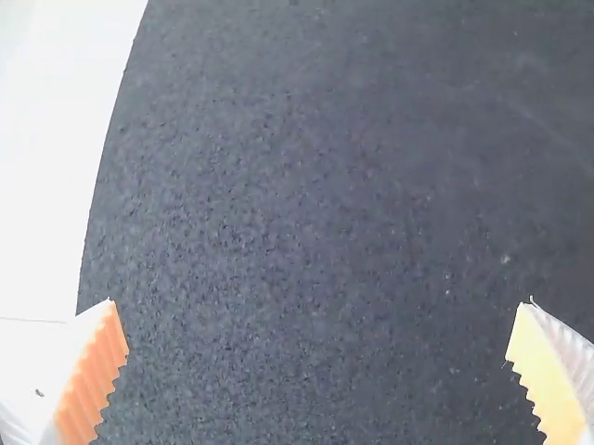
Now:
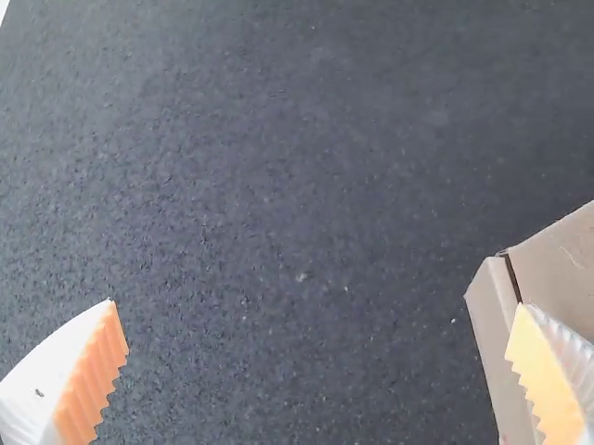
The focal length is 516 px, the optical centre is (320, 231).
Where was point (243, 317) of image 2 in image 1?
[446, 291]
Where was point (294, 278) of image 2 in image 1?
[499, 260]
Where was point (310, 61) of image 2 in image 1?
[515, 63]
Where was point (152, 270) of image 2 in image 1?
[352, 235]
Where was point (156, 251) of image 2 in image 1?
[358, 217]
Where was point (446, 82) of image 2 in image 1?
out of view
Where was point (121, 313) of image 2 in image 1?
[310, 275]
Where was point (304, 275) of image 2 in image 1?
[509, 258]
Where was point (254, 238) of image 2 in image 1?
[463, 217]
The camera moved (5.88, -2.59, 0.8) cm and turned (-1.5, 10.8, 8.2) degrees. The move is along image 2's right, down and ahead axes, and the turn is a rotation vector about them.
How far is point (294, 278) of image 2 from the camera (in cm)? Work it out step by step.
Match in image 1: (499, 260)
Lens distortion: too large to triangulate
Depth ≈ 26.1 cm
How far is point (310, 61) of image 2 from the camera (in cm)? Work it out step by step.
Match in image 1: (515, 63)
Lens distortion: too large to triangulate
Depth ≈ 30.0 cm
